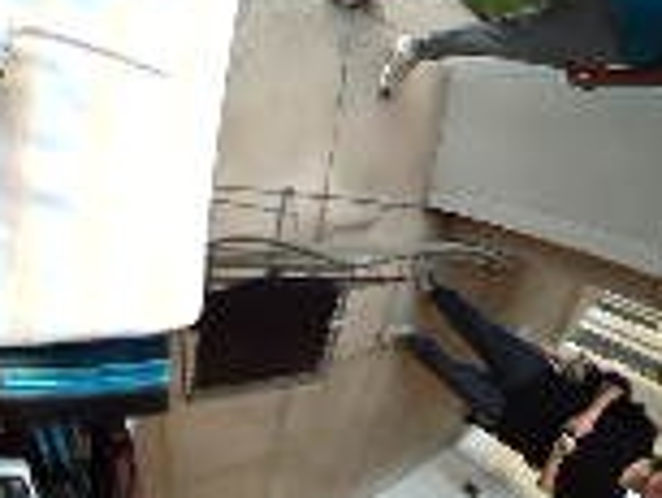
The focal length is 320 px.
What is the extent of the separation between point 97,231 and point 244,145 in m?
0.868

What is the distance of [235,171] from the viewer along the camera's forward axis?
102.7cm

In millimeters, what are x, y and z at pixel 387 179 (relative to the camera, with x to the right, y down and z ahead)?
(266, -315, 1486)

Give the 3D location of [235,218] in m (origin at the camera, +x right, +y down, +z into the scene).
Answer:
(-0.324, -0.099, 1.075)

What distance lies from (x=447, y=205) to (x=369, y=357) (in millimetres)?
925

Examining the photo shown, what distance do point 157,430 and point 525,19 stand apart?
196.5cm

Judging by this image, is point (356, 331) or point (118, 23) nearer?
point (118, 23)

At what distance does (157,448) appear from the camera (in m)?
1.169

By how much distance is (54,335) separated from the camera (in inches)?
8.61

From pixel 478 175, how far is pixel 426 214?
0.377 meters

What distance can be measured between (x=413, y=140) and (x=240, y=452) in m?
1.768

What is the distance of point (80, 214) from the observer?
20.9 centimetres

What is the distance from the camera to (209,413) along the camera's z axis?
50.43 inches

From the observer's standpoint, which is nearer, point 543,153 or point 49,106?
point 49,106

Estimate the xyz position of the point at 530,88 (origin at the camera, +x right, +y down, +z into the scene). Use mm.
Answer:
(900, -674, 1209)

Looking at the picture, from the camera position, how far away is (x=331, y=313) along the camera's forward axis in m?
0.836

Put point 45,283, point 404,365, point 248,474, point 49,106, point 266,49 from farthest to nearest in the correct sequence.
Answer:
point 404,365, point 248,474, point 266,49, point 45,283, point 49,106

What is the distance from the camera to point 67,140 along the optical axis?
18.7 cm

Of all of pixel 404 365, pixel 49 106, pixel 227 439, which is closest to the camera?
pixel 49 106

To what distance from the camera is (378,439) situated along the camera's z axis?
7.451 feet

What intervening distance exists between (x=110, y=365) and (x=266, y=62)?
39.50 inches

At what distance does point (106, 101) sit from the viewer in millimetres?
196

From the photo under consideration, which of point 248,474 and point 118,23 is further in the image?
point 248,474
